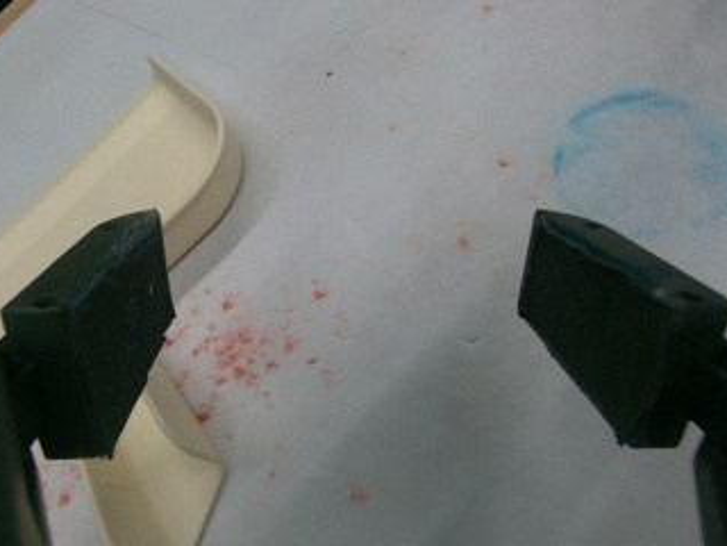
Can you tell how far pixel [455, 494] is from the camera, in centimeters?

Looks like 11.9 centimeters.

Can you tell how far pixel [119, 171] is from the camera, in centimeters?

Looks like 20.8 centimeters.

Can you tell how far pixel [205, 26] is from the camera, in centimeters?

Looks like 24.2 centimeters.

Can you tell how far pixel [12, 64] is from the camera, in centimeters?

Looks like 29.3 centimeters.

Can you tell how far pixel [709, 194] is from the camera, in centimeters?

Looks like 13.4 centimeters.

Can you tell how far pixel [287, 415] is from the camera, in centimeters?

Looks like 13.9 centimeters.

